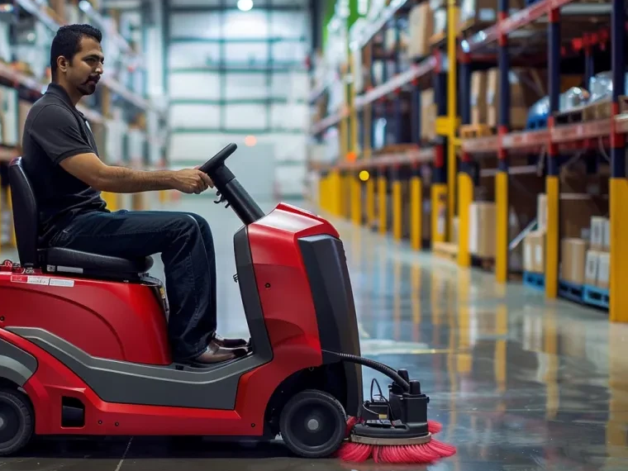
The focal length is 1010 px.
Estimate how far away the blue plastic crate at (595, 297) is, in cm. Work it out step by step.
Endpoints: (582, 297), (609, 297)
Physical size ≈ 22.0 cm
Size in the image = 609 - 582 = 27 px
Depth = focal length × physical size / size in the image = 1010 × 22.0 / 27 = 823.0 cm
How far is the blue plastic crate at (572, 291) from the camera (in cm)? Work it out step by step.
Endpoints: (558, 288), (583, 294)
Physical size ≈ 22.3 cm
Size in the image = √((583 - 558)² + (294 - 288)²) = 26 px
Depth = focal length × physical size / size in the image = 1010 × 22.3 / 26 = 866.3 cm
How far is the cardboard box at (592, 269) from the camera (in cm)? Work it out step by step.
Endpoints: (593, 249), (589, 284)
Physical size ≈ 28.4 cm
Size in the image = √((593 - 589)² + (284 - 249)²) = 35 px
Depth = focal length × physical size / size in the image = 1010 × 28.4 / 35 = 819.5 cm
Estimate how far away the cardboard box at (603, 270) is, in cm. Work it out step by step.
Endpoints: (603, 251), (602, 288)
Physical size ≈ 28.7 cm
Size in the image = √((603 - 602)² + (288 - 251)²) = 37 px
Depth = focal length × physical size / size in the image = 1010 × 28.7 / 37 = 783.4 cm
